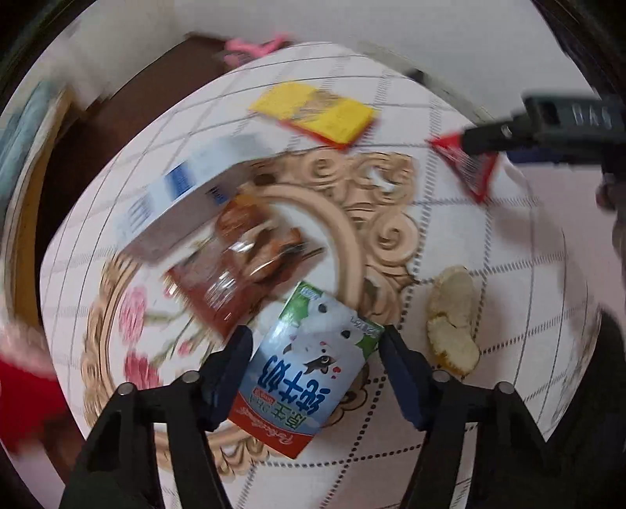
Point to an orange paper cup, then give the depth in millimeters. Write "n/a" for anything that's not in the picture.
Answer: n/a
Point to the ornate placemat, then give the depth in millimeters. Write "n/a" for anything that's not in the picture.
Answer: <376, 219>, 158 mm
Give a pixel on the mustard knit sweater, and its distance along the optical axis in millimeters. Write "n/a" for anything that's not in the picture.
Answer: n/a
